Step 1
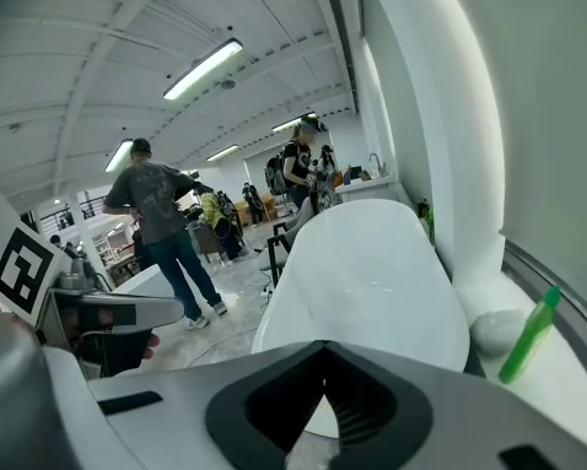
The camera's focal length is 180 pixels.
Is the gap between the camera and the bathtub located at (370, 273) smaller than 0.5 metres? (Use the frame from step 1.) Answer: No
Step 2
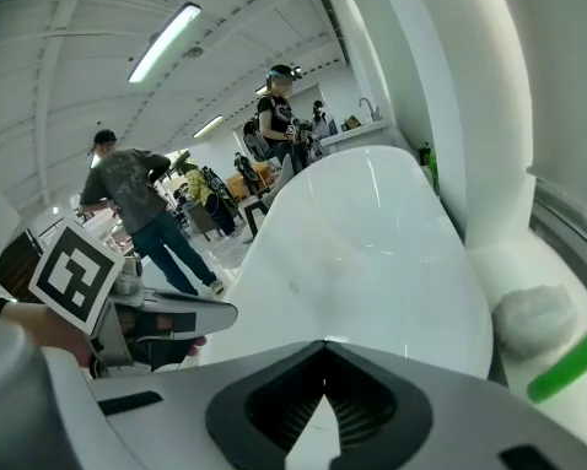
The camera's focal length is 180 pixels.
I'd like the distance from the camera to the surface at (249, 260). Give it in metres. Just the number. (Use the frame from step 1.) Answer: 2.85
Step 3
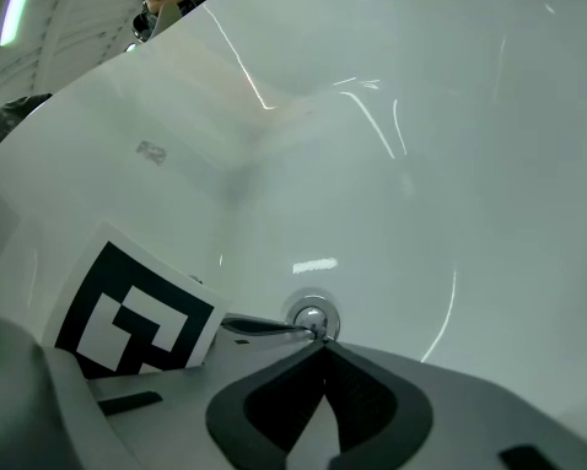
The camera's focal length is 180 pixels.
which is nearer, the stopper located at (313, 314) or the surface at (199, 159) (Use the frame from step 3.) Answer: stopper located at (313, 314)
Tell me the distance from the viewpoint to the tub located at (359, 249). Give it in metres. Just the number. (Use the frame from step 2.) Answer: 1.00
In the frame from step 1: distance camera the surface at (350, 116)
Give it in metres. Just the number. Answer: 4.16
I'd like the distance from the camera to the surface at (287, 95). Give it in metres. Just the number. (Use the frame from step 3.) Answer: 0.55
